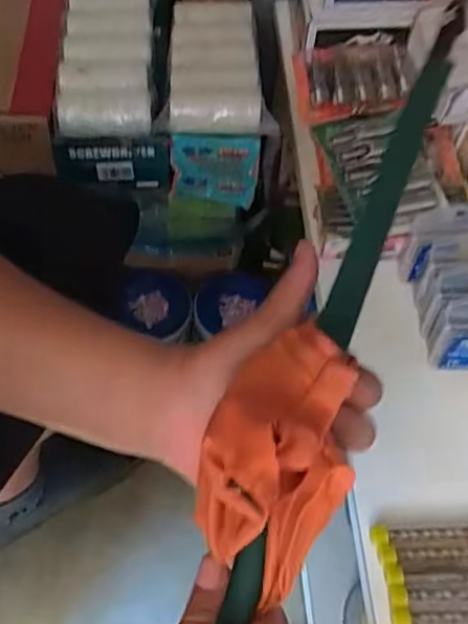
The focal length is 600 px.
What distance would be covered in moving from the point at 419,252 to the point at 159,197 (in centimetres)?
29.4

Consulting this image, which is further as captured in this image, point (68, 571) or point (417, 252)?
point (68, 571)

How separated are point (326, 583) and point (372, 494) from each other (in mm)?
283

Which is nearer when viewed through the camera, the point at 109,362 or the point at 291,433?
the point at 291,433

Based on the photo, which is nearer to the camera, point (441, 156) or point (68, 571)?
point (441, 156)

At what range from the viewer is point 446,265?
1.698 ft

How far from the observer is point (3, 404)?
13.04 inches

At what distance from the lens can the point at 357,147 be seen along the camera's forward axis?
58.7cm

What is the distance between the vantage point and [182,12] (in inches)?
27.01

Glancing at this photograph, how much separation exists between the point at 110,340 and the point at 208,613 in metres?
0.140

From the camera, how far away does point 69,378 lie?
0.312m

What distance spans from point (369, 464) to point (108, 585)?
43.4cm

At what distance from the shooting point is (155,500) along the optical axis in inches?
30.25

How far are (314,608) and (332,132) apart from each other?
526mm

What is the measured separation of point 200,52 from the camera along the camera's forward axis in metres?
0.625

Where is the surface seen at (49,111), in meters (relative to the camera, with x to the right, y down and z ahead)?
(-0.185, -0.201, 0.578)

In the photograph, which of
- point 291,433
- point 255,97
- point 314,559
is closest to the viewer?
point 291,433

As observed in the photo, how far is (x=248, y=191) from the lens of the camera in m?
0.662

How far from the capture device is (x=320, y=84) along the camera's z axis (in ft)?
2.107

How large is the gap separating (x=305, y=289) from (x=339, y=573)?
486 millimetres

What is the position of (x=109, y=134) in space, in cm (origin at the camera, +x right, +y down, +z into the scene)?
(-12.5, -17.7, 58.1)

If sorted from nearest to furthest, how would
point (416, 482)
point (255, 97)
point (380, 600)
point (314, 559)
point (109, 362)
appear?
point (109, 362) → point (380, 600) → point (416, 482) → point (255, 97) → point (314, 559)

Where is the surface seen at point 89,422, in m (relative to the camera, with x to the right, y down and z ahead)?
(-0.079, 0.060, 0.318)
